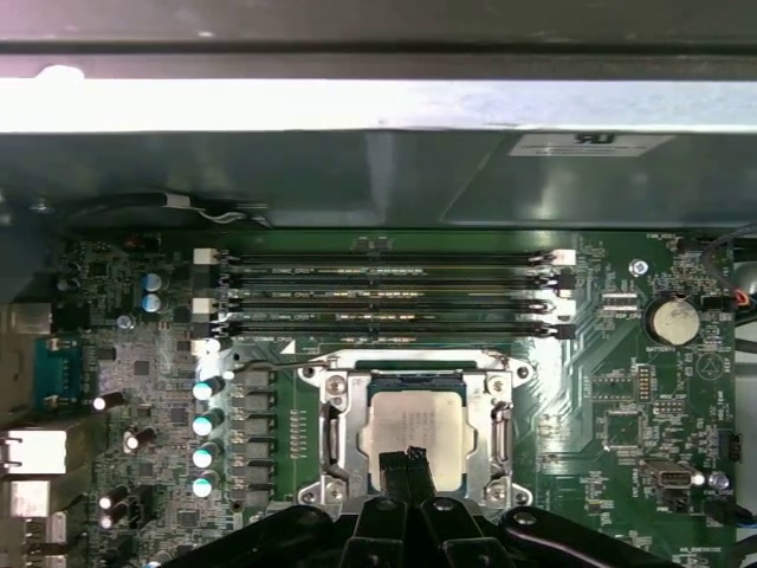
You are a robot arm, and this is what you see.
the round silver coin battery width (real) ... 2.1 cm
range the round silver coin battery at (x=671, y=317) to the black-framed motherboard socket at (x=332, y=439) ... 15.6 cm
